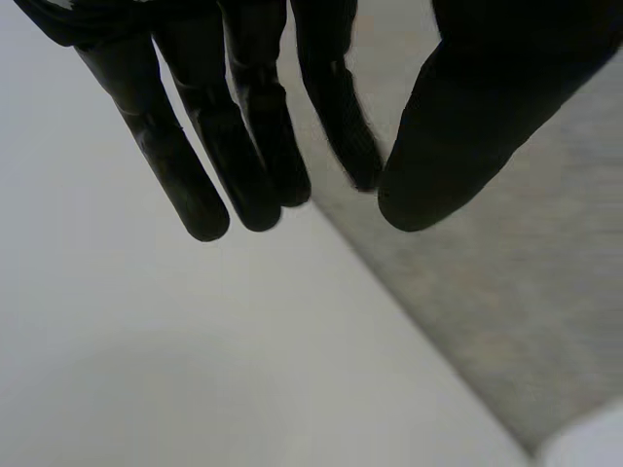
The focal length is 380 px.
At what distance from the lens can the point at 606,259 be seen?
1.506 feet

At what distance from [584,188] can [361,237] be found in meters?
0.281

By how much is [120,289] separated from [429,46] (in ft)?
1.562

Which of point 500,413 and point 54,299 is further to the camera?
point 500,413

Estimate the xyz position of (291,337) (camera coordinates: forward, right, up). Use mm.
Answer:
(441, -24, -116)

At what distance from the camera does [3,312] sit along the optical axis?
0.346m

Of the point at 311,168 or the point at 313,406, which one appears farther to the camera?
the point at 311,168

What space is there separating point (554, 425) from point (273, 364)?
384mm

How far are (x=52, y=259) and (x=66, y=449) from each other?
0.177 m

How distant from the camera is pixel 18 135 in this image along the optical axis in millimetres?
424

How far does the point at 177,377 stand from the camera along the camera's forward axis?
1.237 feet

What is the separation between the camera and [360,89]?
53.0 centimetres

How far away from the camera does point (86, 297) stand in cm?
37.9

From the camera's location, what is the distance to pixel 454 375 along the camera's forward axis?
51.7 cm

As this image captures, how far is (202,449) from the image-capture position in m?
0.357

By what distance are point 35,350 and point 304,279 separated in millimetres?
285

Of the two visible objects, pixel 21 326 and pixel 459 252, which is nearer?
pixel 21 326

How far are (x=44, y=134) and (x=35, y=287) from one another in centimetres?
18.5

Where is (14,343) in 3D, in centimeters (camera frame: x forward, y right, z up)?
(33.9, -26.7, -9.6)

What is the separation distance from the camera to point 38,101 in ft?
1.477

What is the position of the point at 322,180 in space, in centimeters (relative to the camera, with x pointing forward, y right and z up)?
(56.3, 1.5, 8.3)
